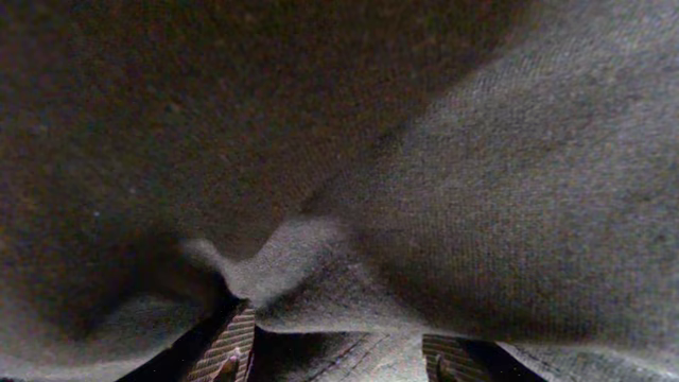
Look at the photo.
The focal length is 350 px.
Prompt: need to line the fingers up with the garment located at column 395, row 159, which way, left or right?
Response: Right.

Prompt: What is the vertical displacement of the garment from the gripper axis in the end effector's frame, in inches?
Response: 1.9 inches up.

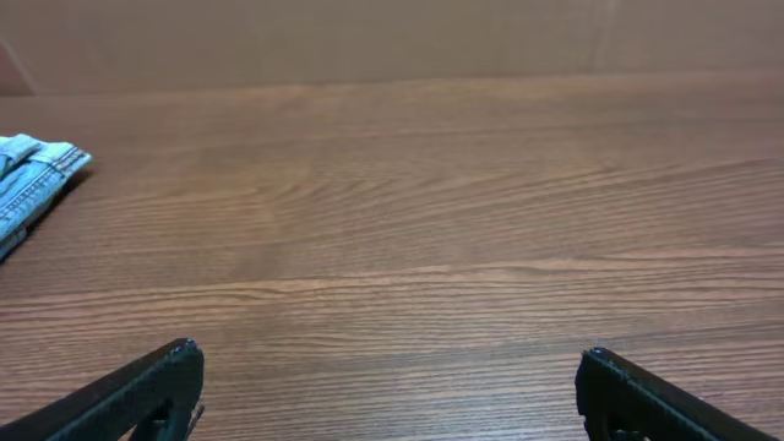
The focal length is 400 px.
Prompt: need to line the fingers up with the garment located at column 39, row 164, which way, left or right?
Response: Left.

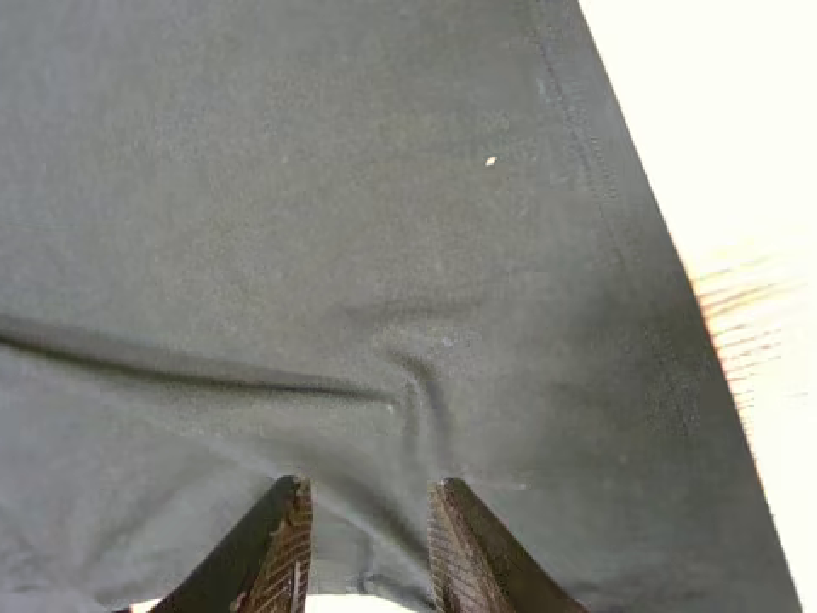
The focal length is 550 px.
Prompt: need to line the fingers up with the garment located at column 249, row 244, which way, left or right?
Response: Left.

